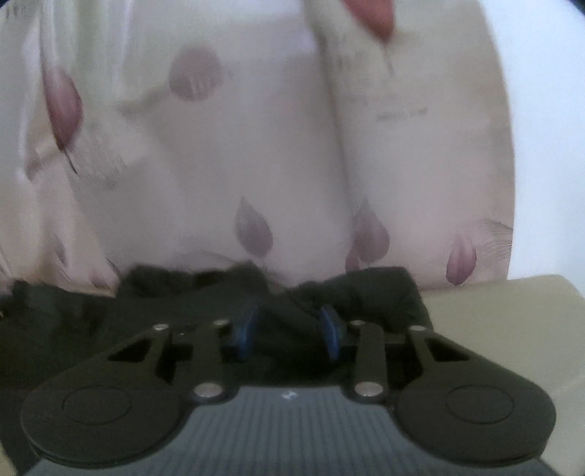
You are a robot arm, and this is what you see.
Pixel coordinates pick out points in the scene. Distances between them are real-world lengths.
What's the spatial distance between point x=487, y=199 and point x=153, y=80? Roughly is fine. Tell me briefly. The distance separating point x=487, y=199 and point x=153, y=80 is roughly 407 millimetres.
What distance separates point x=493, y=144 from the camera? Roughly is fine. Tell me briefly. The distance between the lens and point x=493, y=144 is 214 millimetres.
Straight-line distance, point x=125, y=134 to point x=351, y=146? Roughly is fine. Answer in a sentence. A straight line from point x=125, y=134 to point x=351, y=146 would be 276 millimetres long.
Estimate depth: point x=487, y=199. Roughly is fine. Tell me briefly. The picture puts point x=487, y=199 at a depth of 244 millimetres.
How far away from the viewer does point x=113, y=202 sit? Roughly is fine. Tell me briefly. The depth of point x=113, y=202 is 324 millimetres.
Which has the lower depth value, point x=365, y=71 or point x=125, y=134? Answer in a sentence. Measured from the camera, the closer of point x=365, y=71 and point x=125, y=134 is point x=365, y=71.
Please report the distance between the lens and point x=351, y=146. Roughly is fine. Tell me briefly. Point x=351, y=146 sits 267 millimetres from the camera.
